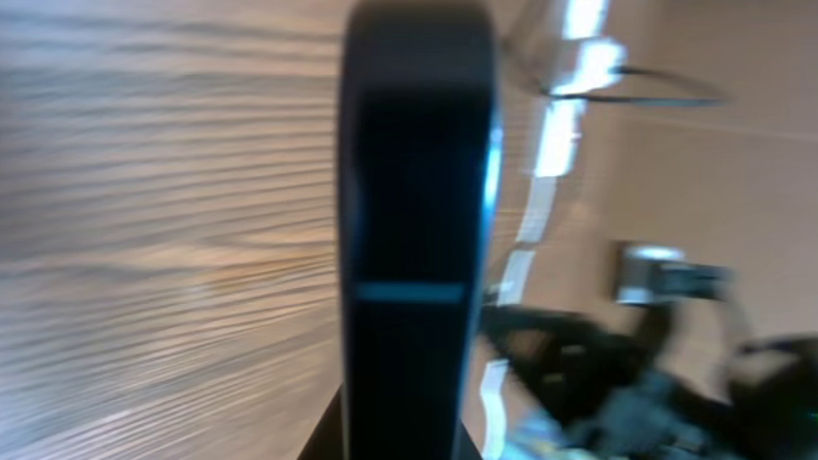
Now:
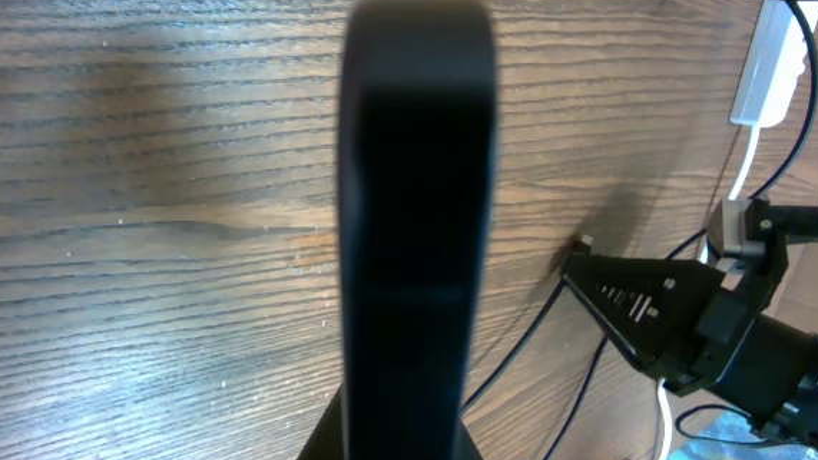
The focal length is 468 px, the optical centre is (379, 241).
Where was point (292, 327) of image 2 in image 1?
[183, 357]
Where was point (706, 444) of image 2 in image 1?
[524, 433]
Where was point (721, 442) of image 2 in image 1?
[537, 426]
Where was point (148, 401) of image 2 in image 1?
[37, 443]
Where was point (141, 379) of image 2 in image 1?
[33, 420]
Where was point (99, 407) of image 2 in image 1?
out of view
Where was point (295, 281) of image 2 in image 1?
[186, 315]
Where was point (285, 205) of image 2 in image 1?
[180, 247]
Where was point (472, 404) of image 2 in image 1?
hidden
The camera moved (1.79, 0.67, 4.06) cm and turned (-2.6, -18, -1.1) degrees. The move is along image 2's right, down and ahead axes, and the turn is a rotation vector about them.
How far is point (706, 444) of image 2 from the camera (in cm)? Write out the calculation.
In image 1: (524, 433)
Lens distortion: small
Corrected for the turn = (524, 433) rotated by (2.6, 18, 1.1) degrees = (700, 442)
Shift in x = 700 − 706 = -6 px, too small to triangulate
Depth by eye ≈ 86.8 cm
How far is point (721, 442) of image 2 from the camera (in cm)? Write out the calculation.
In image 1: (537, 426)
Lens distortion: small
Corrected for the turn = (537, 426) rotated by (2.6, 18, 1.1) degrees = (718, 437)
Shift in y = 437 − 442 = -5 px, too small to triangulate
Depth by eye ≈ 84.2 cm
